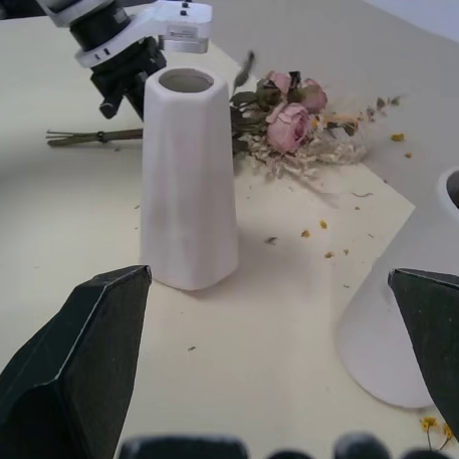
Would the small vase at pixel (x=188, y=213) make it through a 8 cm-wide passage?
yes

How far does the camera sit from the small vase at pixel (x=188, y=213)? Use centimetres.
Estimated at 24.7 cm.

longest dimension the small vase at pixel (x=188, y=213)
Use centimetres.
It measures roughly 14.8 cm.

